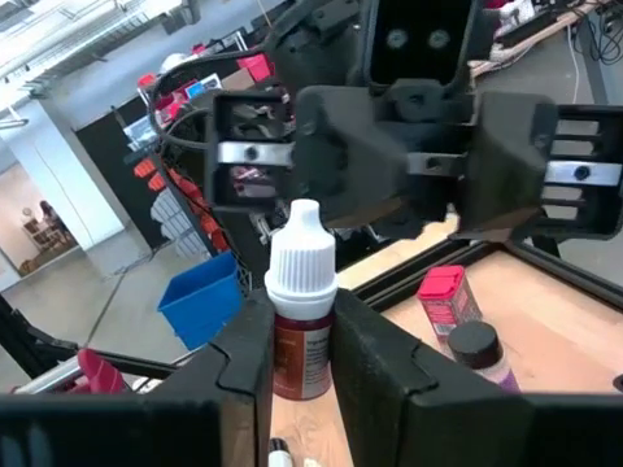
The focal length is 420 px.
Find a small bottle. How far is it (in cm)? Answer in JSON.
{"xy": [301, 283], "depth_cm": 9.6}
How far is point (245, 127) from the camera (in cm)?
20.4
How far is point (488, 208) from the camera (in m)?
0.136
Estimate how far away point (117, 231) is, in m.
5.199
